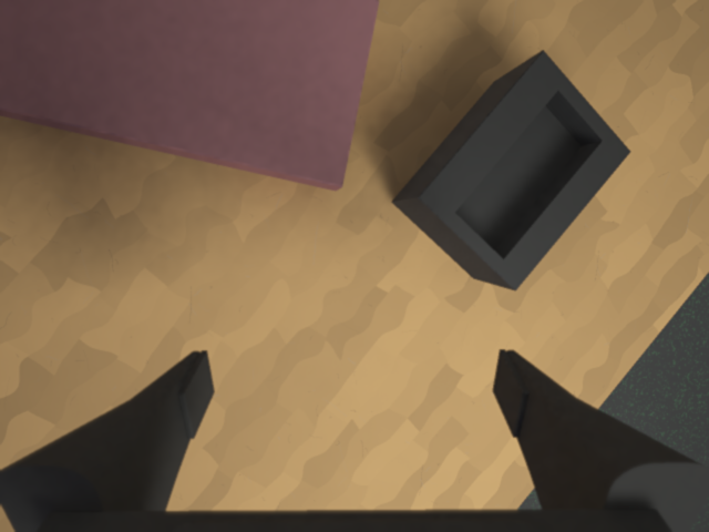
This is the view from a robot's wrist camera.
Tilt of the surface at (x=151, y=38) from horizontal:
0°
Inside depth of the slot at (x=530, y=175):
1.3 centimeters
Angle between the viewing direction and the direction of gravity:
12°
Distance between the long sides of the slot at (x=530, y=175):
3.0 centimeters
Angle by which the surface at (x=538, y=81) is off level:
0°
